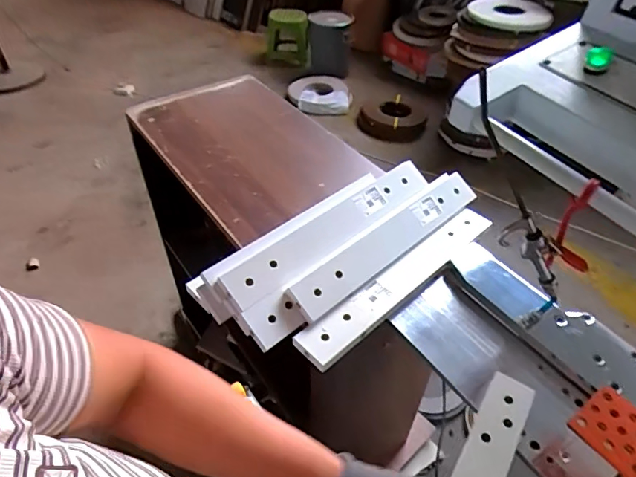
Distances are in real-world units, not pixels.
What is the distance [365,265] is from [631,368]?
0.38 m

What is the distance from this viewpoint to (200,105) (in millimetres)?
1175

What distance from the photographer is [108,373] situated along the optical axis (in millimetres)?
400

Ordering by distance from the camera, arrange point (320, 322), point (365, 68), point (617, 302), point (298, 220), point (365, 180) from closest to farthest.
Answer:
point (320, 322) → point (298, 220) → point (365, 180) → point (617, 302) → point (365, 68)

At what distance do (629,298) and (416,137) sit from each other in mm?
1314

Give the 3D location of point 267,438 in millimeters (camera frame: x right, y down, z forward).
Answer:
(-46, 179, 408)

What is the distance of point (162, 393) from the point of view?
1.326 feet

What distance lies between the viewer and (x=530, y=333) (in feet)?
2.19

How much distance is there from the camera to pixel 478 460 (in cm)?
51.1

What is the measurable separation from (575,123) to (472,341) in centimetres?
32.6

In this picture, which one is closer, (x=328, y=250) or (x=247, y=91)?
(x=328, y=250)

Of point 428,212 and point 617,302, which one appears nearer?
point 428,212

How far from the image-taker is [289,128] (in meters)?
1.08

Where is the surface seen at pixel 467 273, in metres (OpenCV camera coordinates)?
(0.239, 0.056, 0.729)

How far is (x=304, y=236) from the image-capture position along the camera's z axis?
69.4 centimetres

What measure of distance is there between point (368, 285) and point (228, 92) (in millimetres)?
731

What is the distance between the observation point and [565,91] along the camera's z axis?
23.24 inches

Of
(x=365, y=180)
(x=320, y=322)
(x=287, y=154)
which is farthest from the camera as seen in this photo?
(x=287, y=154)

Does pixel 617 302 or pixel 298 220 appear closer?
pixel 298 220

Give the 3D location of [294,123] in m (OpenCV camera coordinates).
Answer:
(-0.055, -0.271, 1.076)

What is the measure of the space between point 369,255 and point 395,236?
0.206 ft

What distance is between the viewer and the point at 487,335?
674 mm

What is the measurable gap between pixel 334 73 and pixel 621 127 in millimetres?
2420
